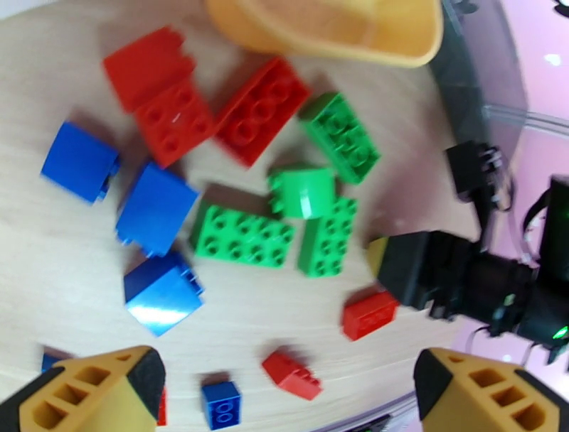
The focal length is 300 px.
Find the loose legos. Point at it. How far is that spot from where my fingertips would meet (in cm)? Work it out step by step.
Where the fingertips would meet: at (294, 368), depth ≈ 9.0 cm
Loose legos: at (242, 234), depth ≈ 17.7 cm
Ahead = object depth - fingertip depth = 17.7 - 9.0 = 8.7 cm
Right of the fingertips ≈ -2.9 cm
Down from the fingertips ≈ -4.1 cm
Straight-line distance = √(ahead² + right² + down²) = √(8.7² + (-2.9)² + (-4.1)²) = 10.0 cm
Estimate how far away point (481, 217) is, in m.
0.207
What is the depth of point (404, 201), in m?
0.285
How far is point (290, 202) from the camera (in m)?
0.193
